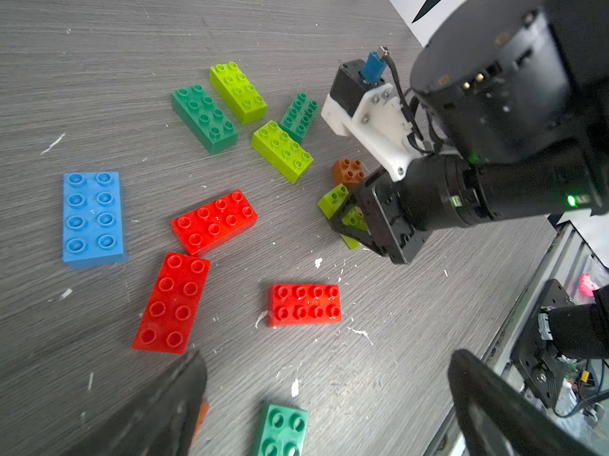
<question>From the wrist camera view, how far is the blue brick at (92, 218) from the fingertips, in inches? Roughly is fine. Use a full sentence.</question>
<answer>Measured from the fingertips, the blue brick at (92, 218) is 7 in away.</answer>
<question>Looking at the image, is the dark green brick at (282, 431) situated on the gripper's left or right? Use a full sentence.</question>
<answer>Relative to the end effector, the dark green brick at (282, 431) falls on the left.</answer>
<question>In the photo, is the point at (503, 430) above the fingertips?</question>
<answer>No.</answer>
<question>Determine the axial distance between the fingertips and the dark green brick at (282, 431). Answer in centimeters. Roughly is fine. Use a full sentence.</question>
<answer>For the fingertips to be even with the dark green brick at (282, 431), the arm must advance 4 cm.</answer>
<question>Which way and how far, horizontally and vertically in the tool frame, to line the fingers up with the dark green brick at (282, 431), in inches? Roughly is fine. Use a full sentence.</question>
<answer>The sideways and vertical offset from the gripper's axis to the dark green brick at (282, 431) is 1 in to the left and 5 in down.</answer>
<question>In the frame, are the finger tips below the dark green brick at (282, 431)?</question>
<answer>No.</answer>
